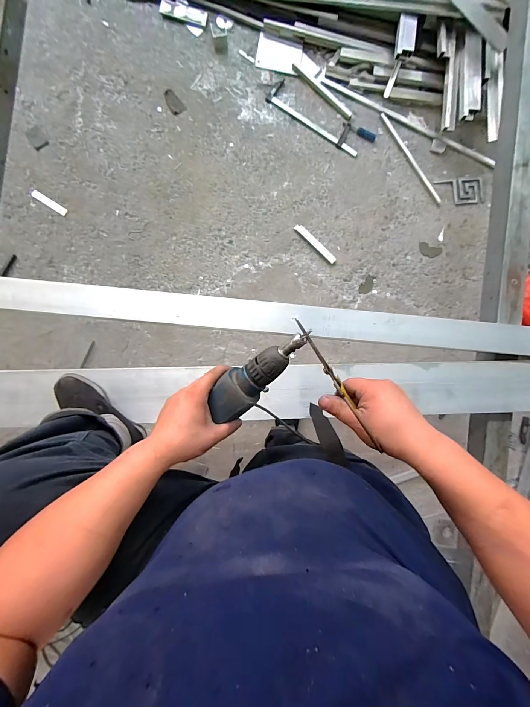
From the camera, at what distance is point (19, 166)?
1278 millimetres

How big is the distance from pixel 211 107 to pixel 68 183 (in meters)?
0.72

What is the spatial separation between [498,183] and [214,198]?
3.489 feet

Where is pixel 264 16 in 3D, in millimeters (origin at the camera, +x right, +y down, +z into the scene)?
(-4, -1584, 1417)

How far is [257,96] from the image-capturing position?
54.80 inches

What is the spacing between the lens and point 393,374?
84.6 centimetres

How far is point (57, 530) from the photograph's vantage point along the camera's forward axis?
0.997 feet

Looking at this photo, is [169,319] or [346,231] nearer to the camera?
[169,319]

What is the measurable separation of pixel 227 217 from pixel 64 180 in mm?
705

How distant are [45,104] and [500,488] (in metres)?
1.98

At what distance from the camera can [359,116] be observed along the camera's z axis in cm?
141.1

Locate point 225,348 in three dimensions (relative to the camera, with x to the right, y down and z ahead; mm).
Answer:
(-171, -22, 1301)

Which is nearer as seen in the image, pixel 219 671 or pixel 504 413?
pixel 219 671

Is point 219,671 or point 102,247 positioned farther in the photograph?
point 102,247

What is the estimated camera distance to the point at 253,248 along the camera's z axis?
1.33 m

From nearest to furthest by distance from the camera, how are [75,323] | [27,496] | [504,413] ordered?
[27,496], [504,413], [75,323]

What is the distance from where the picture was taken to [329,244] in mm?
1364

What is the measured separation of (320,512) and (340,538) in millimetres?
36

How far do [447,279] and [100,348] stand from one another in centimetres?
156.7

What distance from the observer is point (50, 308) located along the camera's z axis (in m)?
0.80

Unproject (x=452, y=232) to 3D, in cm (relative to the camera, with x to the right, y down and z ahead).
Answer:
(88.5, -57.3, 142.3)

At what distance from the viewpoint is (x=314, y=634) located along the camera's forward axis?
0.599ft

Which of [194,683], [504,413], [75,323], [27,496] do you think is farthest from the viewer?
[75,323]
